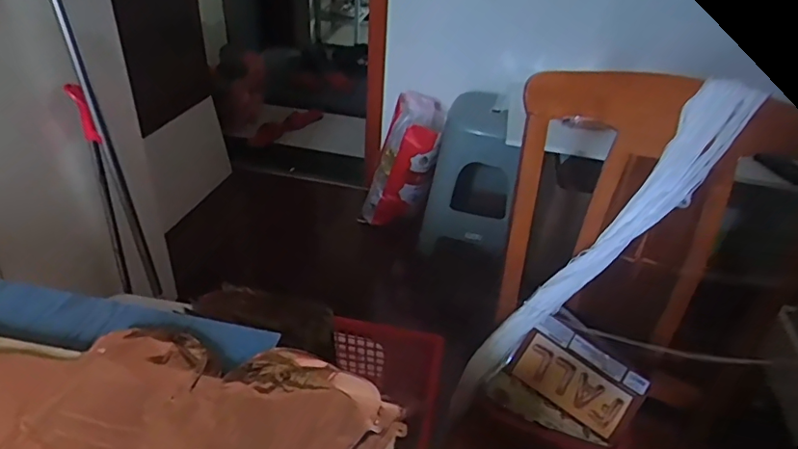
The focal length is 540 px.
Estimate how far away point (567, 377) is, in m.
0.833
